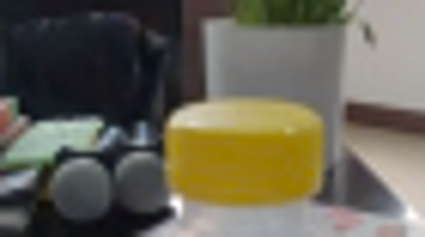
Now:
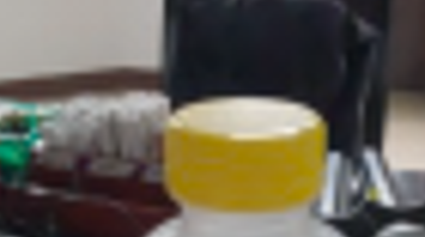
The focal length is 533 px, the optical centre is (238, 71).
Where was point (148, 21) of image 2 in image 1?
out of view
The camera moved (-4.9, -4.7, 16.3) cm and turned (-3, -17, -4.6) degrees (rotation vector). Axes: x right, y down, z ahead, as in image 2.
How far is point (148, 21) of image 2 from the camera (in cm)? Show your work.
In image 1: out of view, so can't triangulate
Depth ≈ 339.9 cm
